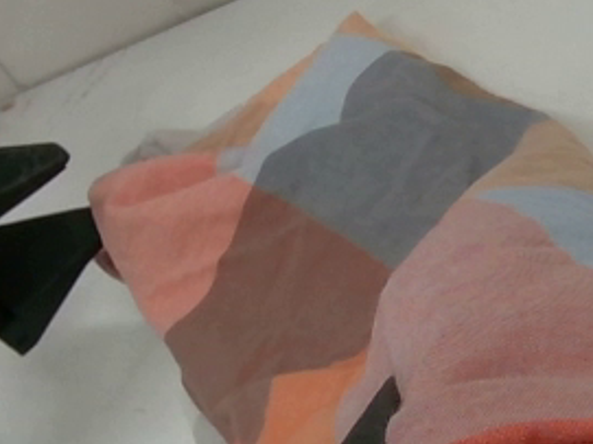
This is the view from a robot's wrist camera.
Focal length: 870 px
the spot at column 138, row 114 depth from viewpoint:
0.62 m
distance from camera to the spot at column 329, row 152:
0.39 m
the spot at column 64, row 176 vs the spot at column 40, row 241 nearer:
the spot at column 40, row 241
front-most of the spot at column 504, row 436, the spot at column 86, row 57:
the spot at column 504, row 436
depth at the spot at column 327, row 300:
0.35 m
